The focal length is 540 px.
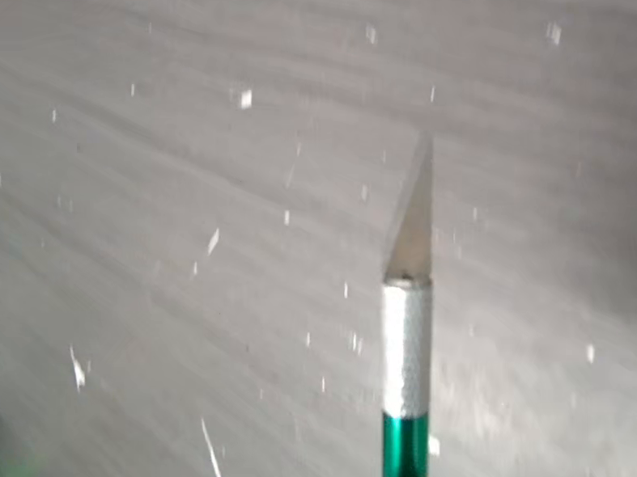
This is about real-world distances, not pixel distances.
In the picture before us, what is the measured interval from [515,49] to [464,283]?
68mm

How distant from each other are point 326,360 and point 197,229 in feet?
0.268

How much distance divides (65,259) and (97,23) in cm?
11.7

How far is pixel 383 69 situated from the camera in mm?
179

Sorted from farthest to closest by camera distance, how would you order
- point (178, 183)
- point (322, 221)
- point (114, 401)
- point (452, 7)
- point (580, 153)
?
point (114, 401) > point (178, 183) > point (322, 221) > point (452, 7) > point (580, 153)

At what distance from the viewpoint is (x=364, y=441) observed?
0.654ft

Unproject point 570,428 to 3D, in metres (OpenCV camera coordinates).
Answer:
(0.073, 0.051, 0.150)

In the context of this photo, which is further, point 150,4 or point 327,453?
point 150,4

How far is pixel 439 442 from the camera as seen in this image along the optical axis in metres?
0.179

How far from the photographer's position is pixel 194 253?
0.819 ft

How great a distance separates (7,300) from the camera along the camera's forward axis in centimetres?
36.4

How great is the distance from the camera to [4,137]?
0.348 m

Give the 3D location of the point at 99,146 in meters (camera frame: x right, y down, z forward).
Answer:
(-0.104, -0.043, 0.288)

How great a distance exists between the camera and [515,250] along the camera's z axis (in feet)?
0.509

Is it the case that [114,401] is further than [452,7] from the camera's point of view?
Yes

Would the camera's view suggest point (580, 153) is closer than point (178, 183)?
Yes

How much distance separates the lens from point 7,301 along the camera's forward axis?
1.195 ft

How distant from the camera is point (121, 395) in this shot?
29.5 cm

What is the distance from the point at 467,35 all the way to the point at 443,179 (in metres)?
0.042

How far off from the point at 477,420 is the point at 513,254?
5.1cm

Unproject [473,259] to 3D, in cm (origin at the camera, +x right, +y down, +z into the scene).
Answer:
(4.9, 0.6, 16.4)

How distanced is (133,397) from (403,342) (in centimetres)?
23.7

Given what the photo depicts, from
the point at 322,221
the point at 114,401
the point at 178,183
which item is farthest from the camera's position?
the point at 114,401
